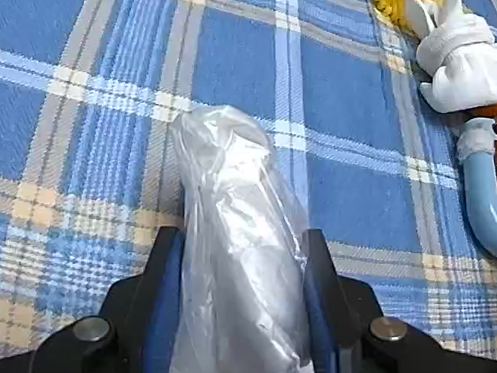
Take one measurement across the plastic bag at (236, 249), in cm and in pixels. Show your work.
Real size ≈ 2.8 cm
Opposite edges: (184, 249), (304, 249)
Size in pixels = 304 - 184 = 120 px
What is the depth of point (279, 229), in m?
0.11
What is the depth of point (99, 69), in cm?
16.5
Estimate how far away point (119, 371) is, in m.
0.07
